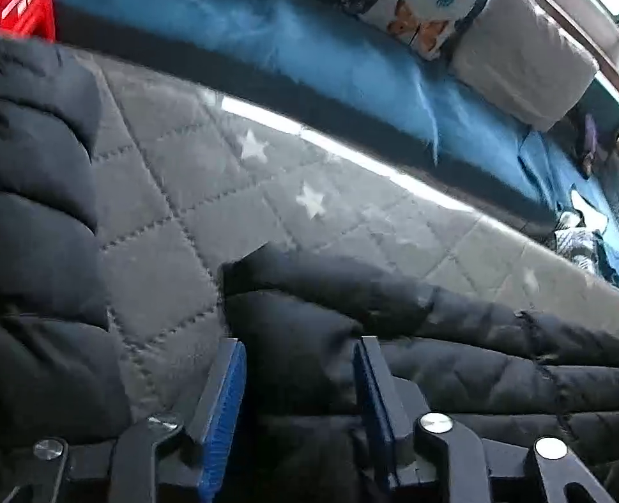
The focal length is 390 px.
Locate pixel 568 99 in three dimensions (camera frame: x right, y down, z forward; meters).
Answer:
(0.951, -0.550, 1.147)

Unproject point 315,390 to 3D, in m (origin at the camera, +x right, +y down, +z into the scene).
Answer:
(0.002, 0.055, 0.150)

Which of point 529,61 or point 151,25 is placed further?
point 529,61

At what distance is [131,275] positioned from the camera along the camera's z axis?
0.17m

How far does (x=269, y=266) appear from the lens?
0.593ft

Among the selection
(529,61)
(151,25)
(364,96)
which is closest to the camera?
(151,25)

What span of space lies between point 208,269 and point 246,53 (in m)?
0.73

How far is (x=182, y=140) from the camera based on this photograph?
21.7 cm

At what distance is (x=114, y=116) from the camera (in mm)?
203

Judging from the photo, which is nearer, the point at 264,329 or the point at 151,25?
the point at 264,329

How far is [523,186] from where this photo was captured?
3.245 ft

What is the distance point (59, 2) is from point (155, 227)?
83.8 cm

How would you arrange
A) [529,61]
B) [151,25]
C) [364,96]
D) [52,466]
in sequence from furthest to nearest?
[529,61] → [364,96] → [151,25] → [52,466]

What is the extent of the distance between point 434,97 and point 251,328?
1033 millimetres

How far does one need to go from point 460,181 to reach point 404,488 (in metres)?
0.96

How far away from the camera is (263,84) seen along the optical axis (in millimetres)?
772

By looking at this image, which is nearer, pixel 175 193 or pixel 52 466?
pixel 52 466

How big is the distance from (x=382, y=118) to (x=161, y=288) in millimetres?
787

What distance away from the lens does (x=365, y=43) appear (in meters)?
1.00

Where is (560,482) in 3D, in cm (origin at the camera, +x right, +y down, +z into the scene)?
(4.5, 4.2, 5.2)

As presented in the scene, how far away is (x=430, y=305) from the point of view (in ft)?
0.69

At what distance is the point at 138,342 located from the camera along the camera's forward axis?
0.15m

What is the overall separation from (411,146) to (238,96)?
403 mm
